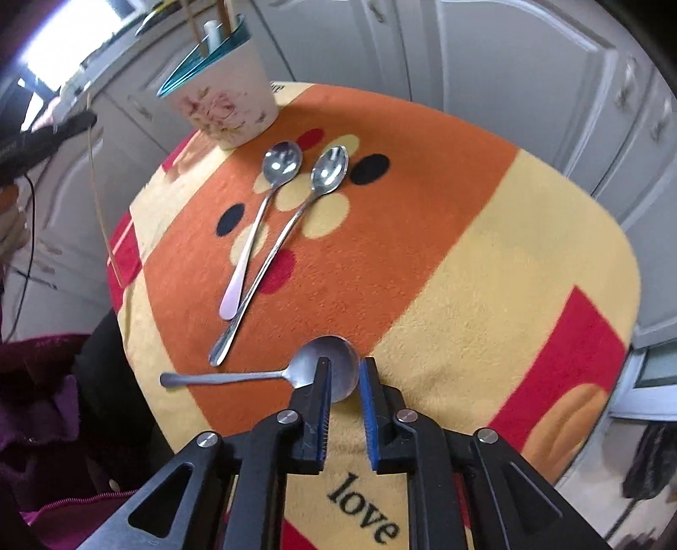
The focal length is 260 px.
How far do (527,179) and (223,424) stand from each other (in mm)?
293

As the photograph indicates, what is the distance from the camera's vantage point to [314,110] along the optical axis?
0.233 m

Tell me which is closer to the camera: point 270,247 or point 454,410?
point 454,410

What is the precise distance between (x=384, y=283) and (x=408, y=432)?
0.099 m

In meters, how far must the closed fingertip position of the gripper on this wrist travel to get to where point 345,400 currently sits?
0.026

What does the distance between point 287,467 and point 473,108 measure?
591mm

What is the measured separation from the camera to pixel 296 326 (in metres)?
0.164

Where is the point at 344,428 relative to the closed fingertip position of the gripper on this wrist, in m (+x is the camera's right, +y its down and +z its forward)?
(0.001, 0.038, 0.009)

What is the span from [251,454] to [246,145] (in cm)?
29.8

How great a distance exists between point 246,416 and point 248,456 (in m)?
0.109

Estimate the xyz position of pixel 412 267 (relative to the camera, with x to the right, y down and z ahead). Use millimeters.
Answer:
(44, -20, 156)

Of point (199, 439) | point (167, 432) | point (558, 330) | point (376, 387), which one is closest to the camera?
point (199, 439)

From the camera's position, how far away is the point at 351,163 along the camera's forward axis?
0.192 metres

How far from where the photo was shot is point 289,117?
241 mm

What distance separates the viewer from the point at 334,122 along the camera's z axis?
0.217 meters

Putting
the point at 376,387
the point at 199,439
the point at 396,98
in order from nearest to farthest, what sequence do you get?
1. the point at 199,439
2. the point at 376,387
3. the point at 396,98

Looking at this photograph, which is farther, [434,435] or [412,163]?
[412,163]

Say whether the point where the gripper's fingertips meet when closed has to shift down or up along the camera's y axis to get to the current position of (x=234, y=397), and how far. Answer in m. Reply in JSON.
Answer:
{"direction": "down", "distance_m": 0.031}

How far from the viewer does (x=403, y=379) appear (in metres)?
0.138

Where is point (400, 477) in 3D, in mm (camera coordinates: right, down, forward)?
(34, 101, 121)

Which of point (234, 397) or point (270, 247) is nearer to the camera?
point (234, 397)

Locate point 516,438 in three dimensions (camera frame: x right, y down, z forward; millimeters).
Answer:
(101, 80, 109)

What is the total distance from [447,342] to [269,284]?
0.403 ft

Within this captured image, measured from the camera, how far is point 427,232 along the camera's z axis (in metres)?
0.159

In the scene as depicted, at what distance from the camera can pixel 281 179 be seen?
0.656 ft

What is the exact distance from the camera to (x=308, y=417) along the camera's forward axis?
0.269ft

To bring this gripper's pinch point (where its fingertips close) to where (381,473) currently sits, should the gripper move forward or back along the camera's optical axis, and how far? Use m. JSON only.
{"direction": "back", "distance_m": 0.061}
